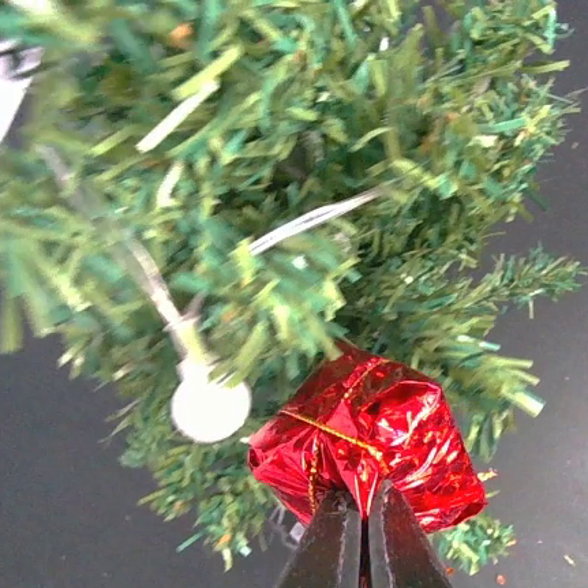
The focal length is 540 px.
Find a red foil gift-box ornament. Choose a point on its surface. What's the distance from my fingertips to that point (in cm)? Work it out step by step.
Where the fingertips would meet: pixel (368, 516), depth ≈ 9.6 cm
Red foil gift-box ornament: pixel (367, 422), depth ≈ 9.4 cm
Forward = object depth − fingertip depth = 9.4 − 9.6 = -0.2 cm
Right of the fingertips ≈ 0.0 cm
Down from the fingertips ≈ -1.7 cm
Total distance = √(forward² + right² + down²) = √((-0.2)² + 0.0² + (-1.7)²) = 1.7 cm
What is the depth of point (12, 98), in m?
0.56
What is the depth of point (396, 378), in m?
0.10
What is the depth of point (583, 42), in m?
0.53
